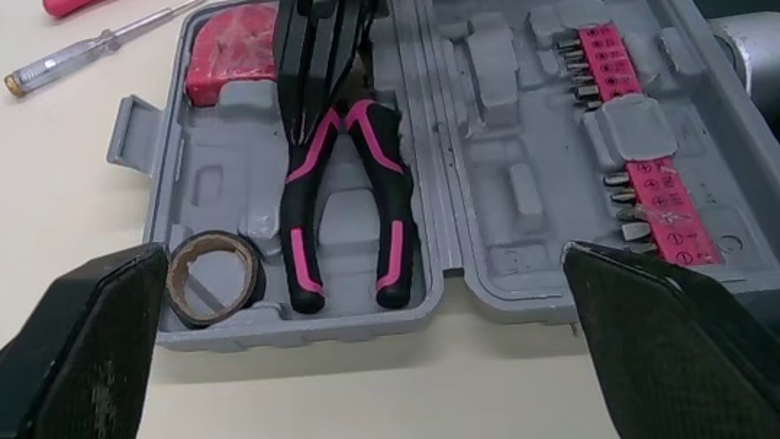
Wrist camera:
Does the pink bit strip surpass 3 centimeters in width? No.
Nearer to camera: the red tape measure, or the pink bit strip? The pink bit strip.
Estimate the distance that separates the red tape measure and the pink bit strip. About 18.9 centimeters.
